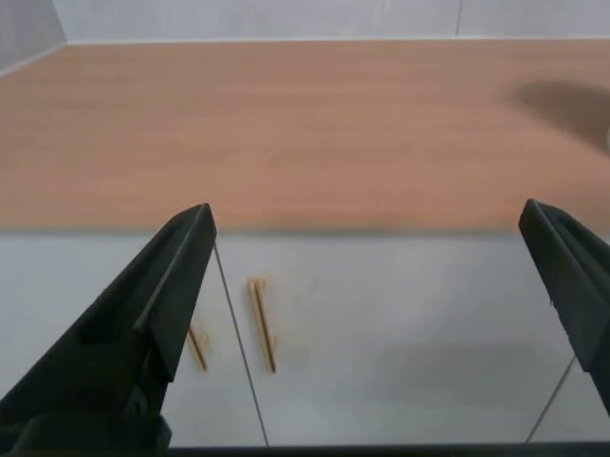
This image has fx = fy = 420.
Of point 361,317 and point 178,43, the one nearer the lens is point 361,317.
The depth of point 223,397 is 58.4 cm.
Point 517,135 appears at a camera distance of 44.4 cm.
